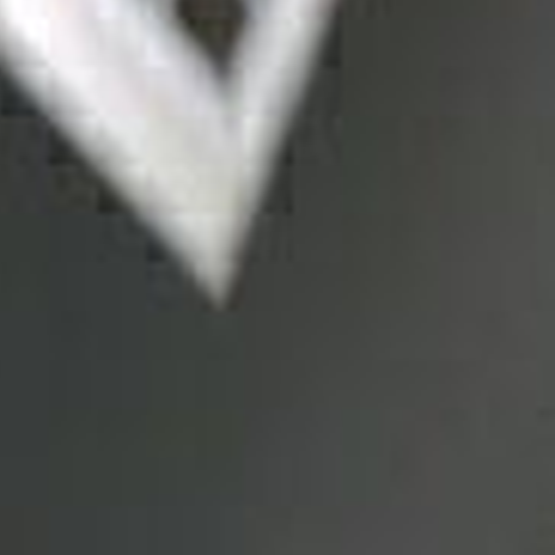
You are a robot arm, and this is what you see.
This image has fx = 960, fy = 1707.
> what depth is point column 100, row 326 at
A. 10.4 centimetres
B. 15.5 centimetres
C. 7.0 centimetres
B
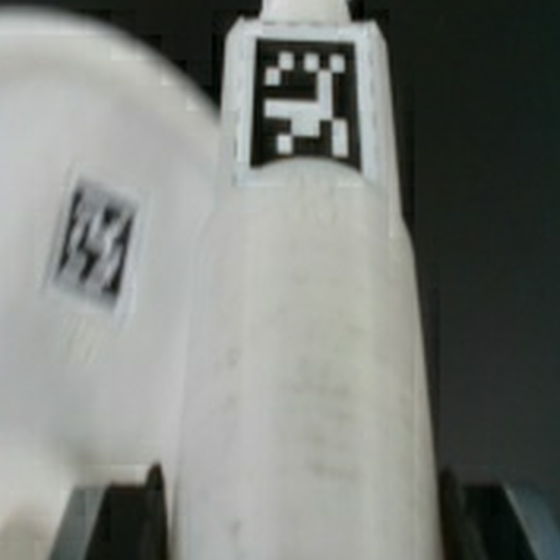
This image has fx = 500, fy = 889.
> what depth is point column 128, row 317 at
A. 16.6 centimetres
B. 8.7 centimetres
A
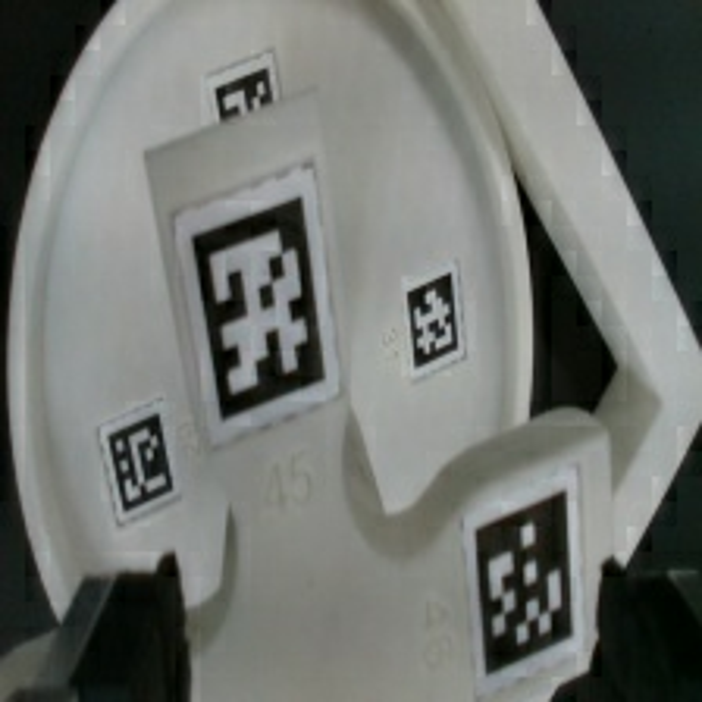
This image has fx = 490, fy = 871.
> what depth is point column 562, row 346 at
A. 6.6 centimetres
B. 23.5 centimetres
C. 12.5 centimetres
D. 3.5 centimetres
B
